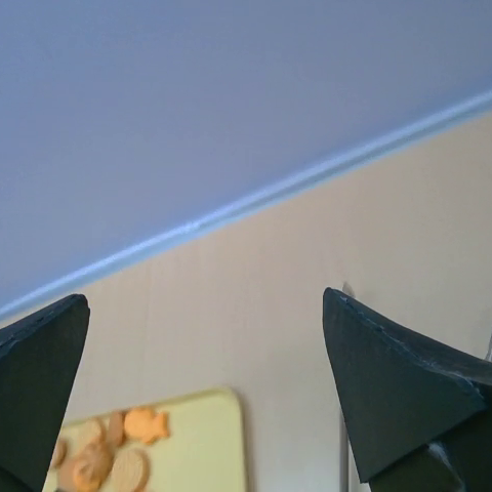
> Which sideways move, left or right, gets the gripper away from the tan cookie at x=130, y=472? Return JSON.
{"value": "right"}
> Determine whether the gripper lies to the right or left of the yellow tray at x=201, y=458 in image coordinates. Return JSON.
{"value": "right"}
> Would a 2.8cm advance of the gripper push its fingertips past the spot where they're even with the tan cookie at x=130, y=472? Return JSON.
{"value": true}
